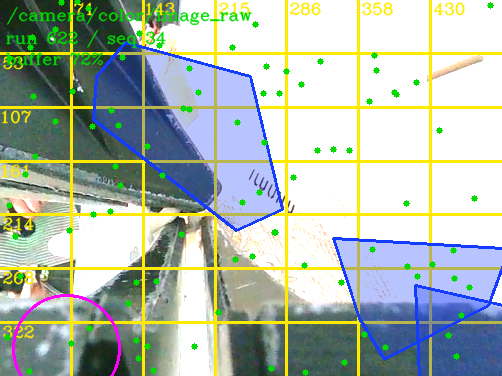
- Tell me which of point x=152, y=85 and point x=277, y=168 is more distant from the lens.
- point x=277, y=168
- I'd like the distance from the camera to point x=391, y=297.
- 4.5 inches
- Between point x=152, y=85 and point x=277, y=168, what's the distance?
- 1.9 inches
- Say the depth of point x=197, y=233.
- 5.8 inches
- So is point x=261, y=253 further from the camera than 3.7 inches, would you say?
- yes
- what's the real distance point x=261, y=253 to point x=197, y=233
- 0.9 inches
